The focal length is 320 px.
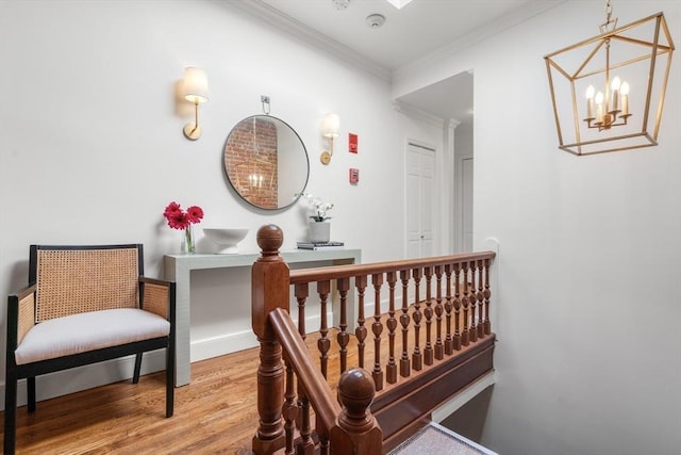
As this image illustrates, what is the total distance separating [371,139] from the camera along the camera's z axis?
360 centimetres

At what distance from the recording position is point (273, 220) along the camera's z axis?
9.06 ft

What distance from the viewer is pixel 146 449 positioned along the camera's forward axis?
1.39 meters

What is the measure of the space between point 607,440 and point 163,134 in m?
3.81

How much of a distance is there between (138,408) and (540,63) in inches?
144

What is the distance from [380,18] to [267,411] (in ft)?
10.0

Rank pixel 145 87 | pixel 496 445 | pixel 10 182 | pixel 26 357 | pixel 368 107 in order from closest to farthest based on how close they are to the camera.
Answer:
1. pixel 26 357
2. pixel 10 182
3. pixel 145 87
4. pixel 496 445
5. pixel 368 107

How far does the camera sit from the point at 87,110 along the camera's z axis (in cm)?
193

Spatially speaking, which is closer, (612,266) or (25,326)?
(25,326)

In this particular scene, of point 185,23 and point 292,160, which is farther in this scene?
point 292,160

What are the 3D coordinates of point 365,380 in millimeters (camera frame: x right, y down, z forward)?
(54, 333, 691)

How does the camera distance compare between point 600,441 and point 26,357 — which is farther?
point 600,441

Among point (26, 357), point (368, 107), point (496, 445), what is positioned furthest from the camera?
point (368, 107)

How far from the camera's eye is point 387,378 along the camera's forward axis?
1.82 metres

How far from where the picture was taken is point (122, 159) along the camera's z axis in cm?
205

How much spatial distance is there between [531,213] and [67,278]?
10.6ft

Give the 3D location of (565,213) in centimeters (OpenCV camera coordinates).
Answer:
(173, -11, 245)

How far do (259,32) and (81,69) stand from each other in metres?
1.35

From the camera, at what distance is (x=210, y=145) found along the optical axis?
2.41m

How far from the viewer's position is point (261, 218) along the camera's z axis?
269 cm

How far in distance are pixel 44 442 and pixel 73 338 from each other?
0.50 metres

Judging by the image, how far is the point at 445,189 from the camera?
4547mm

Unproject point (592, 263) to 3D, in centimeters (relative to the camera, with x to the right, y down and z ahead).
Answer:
(184, 27, 233)
